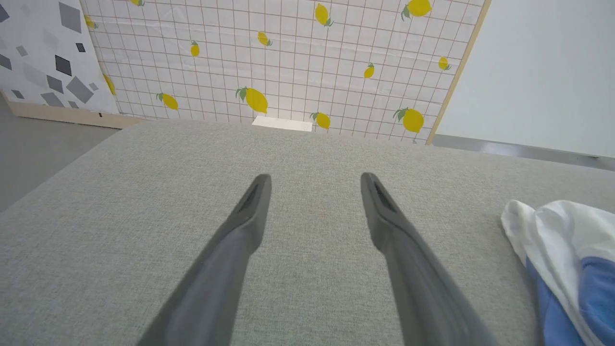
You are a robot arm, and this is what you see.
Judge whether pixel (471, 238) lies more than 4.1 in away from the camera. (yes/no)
Yes

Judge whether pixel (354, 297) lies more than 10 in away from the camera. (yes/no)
No

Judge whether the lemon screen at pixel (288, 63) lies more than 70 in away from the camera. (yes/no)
No

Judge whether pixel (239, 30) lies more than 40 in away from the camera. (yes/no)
No

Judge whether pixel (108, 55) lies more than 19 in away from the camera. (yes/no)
Yes

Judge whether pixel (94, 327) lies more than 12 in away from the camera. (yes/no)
No

